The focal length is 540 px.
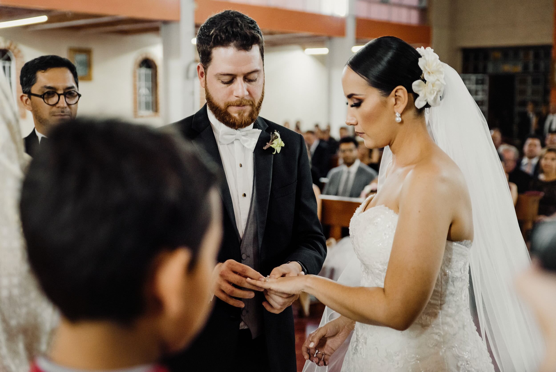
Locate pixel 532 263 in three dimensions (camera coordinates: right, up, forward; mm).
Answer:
(363, -110, 779)

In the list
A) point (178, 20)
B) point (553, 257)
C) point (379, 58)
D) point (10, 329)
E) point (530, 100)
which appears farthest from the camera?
point (530, 100)

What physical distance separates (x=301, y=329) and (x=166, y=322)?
4.29 m

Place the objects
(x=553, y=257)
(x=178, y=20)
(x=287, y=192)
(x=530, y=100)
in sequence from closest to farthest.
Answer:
(x=553, y=257)
(x=287, y=192)
(x=178, y=20)
(x=530, y=100)

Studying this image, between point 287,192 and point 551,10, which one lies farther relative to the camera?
point 551,10

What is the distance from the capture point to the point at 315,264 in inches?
80.7

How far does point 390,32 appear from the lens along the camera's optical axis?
50.0 feet

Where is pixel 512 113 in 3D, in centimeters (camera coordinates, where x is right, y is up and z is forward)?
(761, 233, 1764)

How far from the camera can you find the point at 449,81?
79.9 inches

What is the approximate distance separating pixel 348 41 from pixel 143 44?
5.50m

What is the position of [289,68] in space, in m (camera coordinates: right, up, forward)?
(0.41, 4.02, 18.70)

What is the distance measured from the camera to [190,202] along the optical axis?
0.74m

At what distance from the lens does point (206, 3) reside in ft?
35.4

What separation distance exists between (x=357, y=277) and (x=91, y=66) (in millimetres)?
12731

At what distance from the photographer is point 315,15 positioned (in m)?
13.3

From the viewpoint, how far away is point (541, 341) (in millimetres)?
2152

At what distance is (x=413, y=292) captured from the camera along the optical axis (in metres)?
1.53

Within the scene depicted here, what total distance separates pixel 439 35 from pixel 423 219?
57.3 ft

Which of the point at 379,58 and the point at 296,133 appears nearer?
the point at 379,58

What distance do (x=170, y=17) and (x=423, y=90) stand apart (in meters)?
9.37

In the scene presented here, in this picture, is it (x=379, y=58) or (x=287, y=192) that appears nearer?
(x=379, y=58)

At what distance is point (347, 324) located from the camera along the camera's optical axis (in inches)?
80.8

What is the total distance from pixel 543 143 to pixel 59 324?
1256 cm
